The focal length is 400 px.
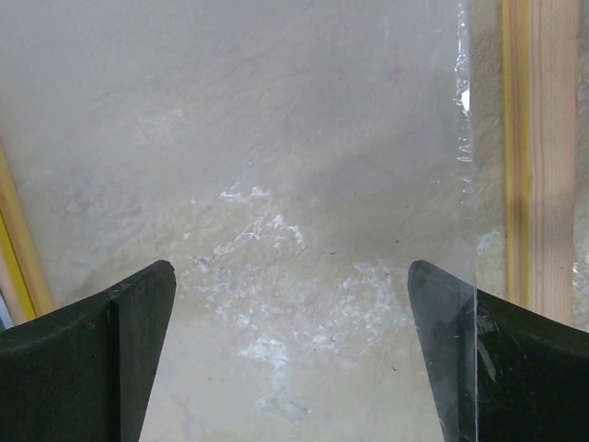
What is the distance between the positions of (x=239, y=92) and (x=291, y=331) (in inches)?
5.10

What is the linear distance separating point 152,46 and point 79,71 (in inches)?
2.05

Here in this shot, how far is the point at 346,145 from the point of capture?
0.603 feet

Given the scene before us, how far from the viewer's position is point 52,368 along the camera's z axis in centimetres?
7.4

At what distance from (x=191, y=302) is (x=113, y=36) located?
0.153 m

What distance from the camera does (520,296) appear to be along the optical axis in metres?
0.167

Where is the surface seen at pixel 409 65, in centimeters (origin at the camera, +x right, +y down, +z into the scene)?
(4.8, -6.4, 16.6)

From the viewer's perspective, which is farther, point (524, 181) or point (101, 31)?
point (101, 31)

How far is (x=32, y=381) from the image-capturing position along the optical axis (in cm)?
6.8

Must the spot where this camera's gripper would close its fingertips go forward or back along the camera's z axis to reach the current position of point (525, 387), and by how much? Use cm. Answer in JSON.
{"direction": "back", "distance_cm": 7.6}

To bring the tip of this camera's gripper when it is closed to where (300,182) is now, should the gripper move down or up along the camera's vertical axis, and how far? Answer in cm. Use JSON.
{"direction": "up", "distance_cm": 3.6}

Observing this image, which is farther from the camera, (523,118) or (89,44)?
(89,44)

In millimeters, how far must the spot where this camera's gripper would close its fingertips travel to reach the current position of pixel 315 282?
62

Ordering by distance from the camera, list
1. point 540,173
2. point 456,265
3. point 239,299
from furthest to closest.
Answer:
point 239,299 → point 456,265 → point 540,173

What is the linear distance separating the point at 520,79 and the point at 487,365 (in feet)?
0.354

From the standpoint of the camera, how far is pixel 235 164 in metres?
0.206

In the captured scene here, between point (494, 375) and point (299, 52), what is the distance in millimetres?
150

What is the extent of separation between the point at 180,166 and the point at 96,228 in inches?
3.16

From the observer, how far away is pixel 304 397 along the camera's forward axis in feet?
0.761

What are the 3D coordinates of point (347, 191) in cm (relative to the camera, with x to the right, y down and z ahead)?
(2.5, -1.4, 19.0)

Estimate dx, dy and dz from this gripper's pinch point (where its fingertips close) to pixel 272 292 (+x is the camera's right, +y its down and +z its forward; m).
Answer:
(-0.011, 0.021, 0.070)

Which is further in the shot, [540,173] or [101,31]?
[101,31]

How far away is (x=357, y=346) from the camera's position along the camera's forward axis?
0.210 meters

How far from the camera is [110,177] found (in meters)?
0.237

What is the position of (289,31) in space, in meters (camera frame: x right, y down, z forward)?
(-0.002, -0.084, 0.179)

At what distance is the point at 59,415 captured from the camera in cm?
7.6

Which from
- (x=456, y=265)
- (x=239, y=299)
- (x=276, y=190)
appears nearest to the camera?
(x=456, y=265)
